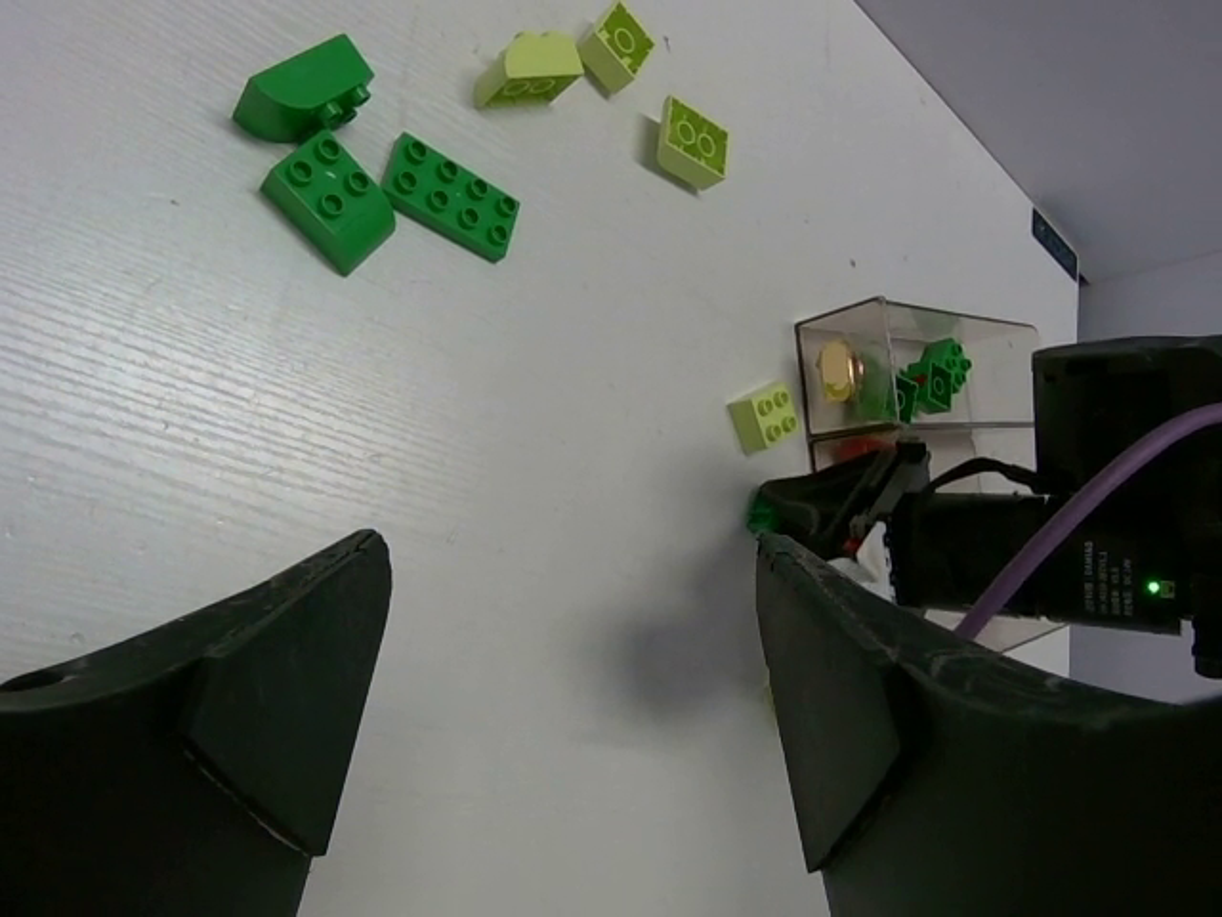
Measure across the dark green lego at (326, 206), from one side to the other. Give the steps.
True span ≈ 3.5 cm
Edge pixels: (302, 230), (364, 170)
Span in the image = √((364 − 302)² + (230 − 170)²) = 86 px
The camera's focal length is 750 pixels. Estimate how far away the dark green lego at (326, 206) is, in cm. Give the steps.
Depth = focal length × true span / span in the image = 750 × 3.5 / 86 = 30.5 cm
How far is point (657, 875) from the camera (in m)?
0.391
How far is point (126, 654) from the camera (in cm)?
8.5
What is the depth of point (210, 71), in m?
0.295
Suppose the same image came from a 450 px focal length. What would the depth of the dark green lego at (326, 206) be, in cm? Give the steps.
Depth = focal length × true span / span in the image = 450 × 3.5 / 86 = 18.3 cm
